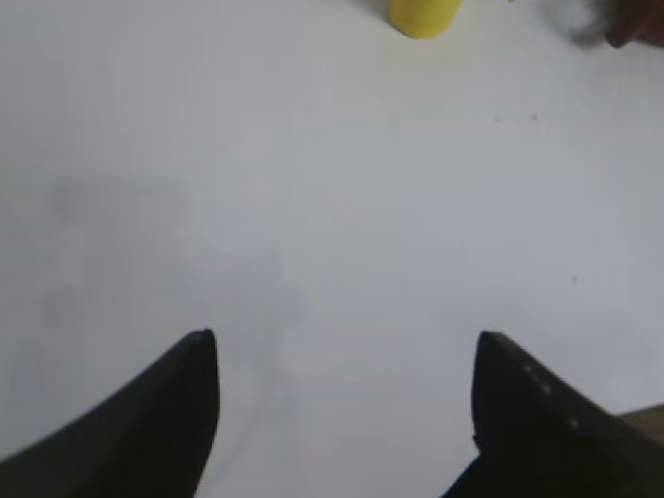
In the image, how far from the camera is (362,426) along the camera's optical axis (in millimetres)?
315

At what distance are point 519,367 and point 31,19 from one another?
41.7cm

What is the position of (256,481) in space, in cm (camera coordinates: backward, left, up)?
(-30.6, 4.3, -13.2)

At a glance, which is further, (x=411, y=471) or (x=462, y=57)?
(x=462, y=57)

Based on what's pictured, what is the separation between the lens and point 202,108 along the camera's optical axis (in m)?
0.361

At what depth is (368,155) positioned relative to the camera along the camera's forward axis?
356mm

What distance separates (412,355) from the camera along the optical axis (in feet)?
1.067

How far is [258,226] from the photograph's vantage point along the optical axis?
342mm

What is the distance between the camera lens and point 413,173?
1.161 ft

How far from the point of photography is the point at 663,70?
37.6 cm

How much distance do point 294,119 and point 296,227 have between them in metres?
0.078

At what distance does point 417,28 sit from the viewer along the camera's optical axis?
36.5cm

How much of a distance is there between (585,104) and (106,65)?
0.339 metres

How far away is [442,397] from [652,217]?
0.609ft

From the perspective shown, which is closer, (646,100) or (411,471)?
(411,471)

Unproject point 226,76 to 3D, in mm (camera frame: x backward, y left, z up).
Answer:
(-368, 75, 123)

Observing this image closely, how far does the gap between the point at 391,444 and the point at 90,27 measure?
0.349 meters

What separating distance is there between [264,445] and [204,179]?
0.563 feet

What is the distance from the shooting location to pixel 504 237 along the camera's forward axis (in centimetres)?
34.4

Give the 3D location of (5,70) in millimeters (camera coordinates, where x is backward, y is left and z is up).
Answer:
(-364, 227, 124)

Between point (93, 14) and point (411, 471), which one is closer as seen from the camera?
point (411, 471)
